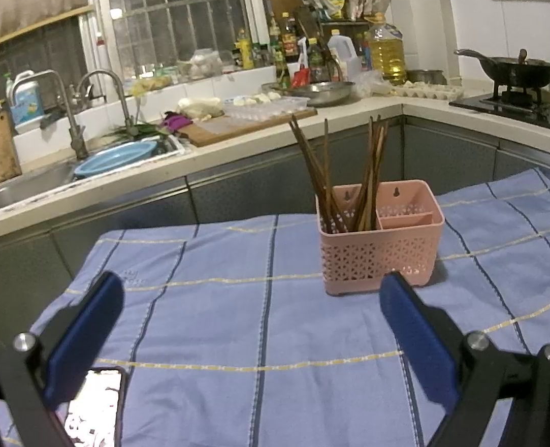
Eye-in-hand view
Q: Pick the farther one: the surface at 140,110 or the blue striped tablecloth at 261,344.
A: surface at 140,110
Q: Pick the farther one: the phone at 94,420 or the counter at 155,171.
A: counter
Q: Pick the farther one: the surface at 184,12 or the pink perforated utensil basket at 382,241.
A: surface at 184,12
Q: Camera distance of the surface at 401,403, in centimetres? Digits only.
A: 26.6
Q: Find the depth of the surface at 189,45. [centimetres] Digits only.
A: 124.9
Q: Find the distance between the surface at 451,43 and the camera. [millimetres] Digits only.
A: 1052
